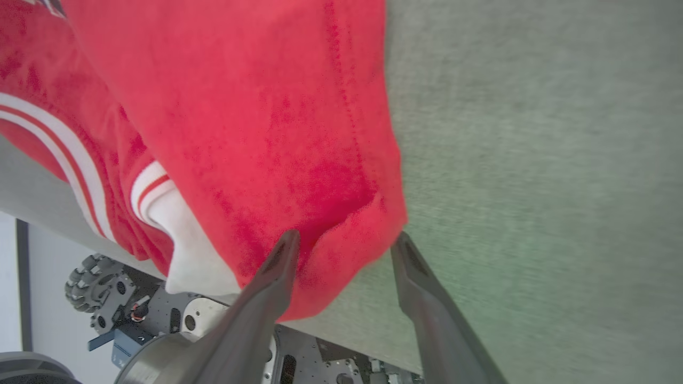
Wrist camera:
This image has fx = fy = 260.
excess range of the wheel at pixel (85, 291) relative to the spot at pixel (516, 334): 305 mm.
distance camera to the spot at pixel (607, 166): 87 mm.
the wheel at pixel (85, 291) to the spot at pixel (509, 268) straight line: 582 mm.
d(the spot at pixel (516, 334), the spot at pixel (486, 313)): 14 mm.
